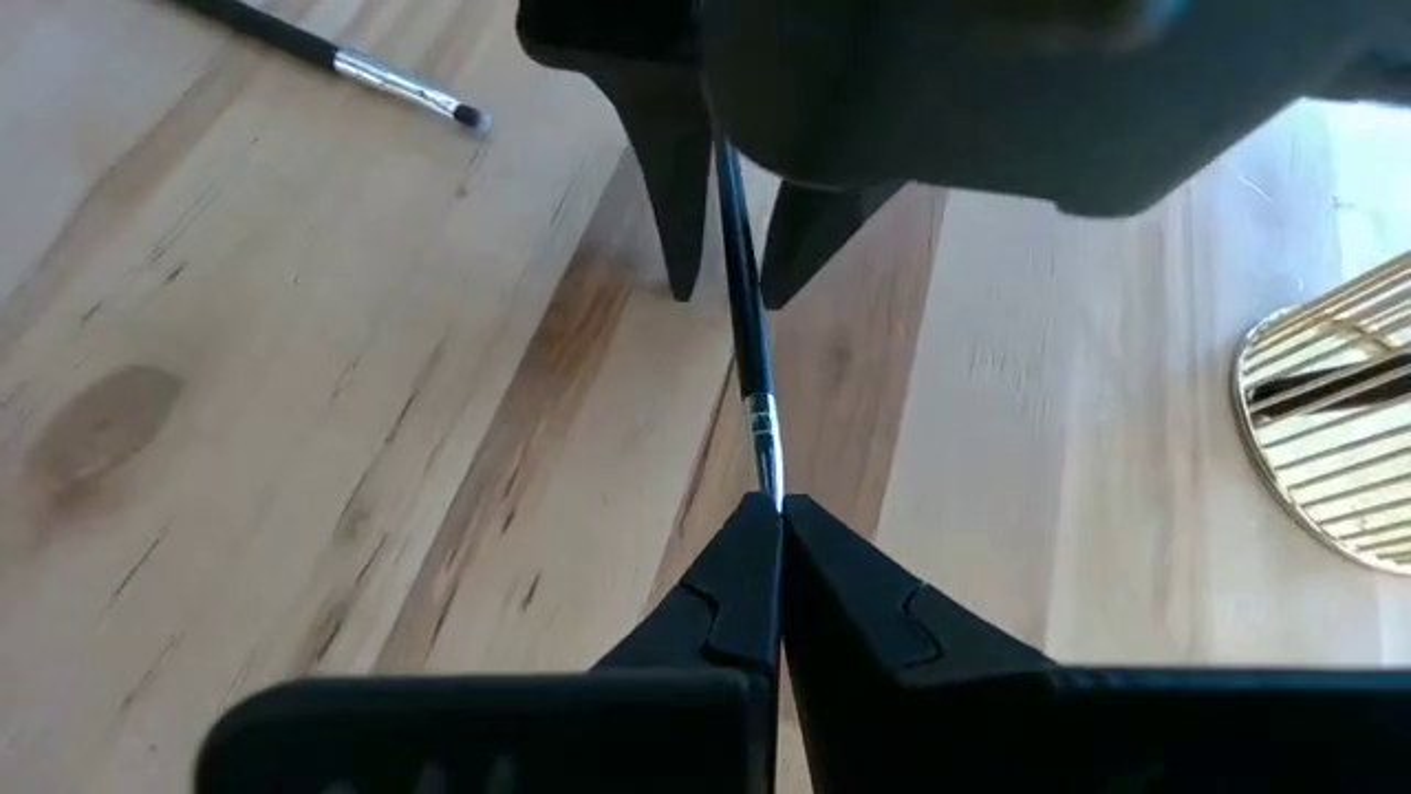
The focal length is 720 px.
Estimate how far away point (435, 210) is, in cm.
16.9
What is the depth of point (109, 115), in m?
0.16
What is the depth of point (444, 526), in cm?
14.2
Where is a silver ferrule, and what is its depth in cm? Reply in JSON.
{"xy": [356, 65], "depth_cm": 17.8}
